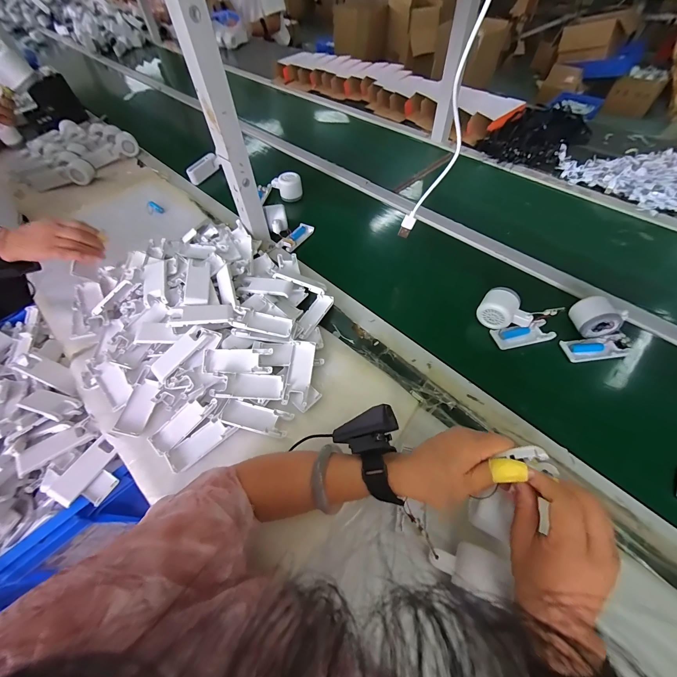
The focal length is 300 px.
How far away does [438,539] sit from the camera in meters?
0.35

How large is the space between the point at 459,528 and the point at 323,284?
44.5 cm

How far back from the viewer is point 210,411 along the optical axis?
457mm

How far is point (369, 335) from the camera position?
546 millimetres

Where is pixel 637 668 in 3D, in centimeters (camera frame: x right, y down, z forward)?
(29.8, 32.8, 30.3)

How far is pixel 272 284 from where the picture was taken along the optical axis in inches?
22.65

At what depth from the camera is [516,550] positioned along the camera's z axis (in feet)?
0.86

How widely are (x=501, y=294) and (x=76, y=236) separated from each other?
29.21 inches

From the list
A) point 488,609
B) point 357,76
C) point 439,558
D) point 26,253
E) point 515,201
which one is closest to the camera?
point 488,609

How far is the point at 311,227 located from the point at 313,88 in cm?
92.7

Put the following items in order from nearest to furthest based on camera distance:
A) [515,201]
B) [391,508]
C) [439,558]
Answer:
[439,558], [391,508], [515,201]

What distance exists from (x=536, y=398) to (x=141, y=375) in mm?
649

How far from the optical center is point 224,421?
1.461ft

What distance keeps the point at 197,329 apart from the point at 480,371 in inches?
19.98

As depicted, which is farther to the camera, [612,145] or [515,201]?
[612,145]

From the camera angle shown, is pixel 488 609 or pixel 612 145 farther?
pixel 612 145

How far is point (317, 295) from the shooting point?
0.58m

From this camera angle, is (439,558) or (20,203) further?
(20,203)

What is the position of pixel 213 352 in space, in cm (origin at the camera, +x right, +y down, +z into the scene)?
(-19.7, 2.2, 48.1)

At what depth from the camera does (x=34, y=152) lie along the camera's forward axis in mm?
958

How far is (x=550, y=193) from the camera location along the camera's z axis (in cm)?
74.1

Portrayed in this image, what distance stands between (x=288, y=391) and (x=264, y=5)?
251.9cm

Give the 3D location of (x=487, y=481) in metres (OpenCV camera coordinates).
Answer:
(0.140, 0.134, 0.285)
